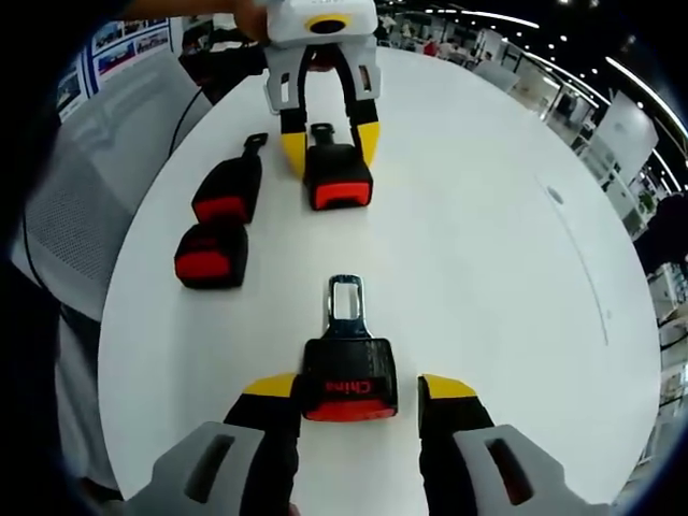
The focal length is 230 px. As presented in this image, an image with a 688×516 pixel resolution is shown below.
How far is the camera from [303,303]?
0.494ft

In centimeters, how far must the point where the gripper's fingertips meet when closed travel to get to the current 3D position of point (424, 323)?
5.8

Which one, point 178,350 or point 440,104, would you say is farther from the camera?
point 440,104

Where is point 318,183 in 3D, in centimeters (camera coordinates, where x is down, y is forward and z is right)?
(-6.4, 16.6, -2.5)

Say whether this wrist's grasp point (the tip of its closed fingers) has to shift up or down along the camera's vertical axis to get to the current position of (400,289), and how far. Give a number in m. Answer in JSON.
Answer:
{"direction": "up", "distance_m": 0.045}

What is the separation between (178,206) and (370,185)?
19.8 cm

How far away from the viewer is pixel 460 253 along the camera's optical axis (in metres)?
0.181

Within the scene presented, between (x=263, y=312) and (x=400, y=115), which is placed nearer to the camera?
(x=263, y=312)

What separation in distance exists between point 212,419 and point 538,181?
0.515m

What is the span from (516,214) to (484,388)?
0.673 feet

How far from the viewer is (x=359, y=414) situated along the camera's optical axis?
0.096 meters

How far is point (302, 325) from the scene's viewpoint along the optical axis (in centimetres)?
14.4

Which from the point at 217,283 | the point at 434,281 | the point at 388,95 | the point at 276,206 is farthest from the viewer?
the point at 388,95

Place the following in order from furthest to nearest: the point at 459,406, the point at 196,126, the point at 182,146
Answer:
the point at 196,126, the point at 182,146, the point at 459,406

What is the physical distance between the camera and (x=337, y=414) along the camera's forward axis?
0.096m

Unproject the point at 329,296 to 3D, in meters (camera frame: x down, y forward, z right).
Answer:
(0.020, 0.152, -0.014)

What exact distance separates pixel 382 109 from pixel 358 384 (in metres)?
0.389

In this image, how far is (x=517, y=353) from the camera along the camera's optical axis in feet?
0.462

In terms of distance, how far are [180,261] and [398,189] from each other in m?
0.199

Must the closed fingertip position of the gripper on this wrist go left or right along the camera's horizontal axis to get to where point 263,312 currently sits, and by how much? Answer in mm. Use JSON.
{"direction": "left", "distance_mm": 63}

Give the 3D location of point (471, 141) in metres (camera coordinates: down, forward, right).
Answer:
(-0.205, 0.295, 0.197)

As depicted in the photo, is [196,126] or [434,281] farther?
[196,126]

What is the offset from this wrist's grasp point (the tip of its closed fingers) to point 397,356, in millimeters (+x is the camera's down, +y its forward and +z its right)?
(-3, 13, 26)

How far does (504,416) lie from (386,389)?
0.114 metres

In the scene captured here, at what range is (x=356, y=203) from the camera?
187 mm

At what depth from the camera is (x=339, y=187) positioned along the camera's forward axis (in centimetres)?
17.1

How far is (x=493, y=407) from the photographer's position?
0.120 m
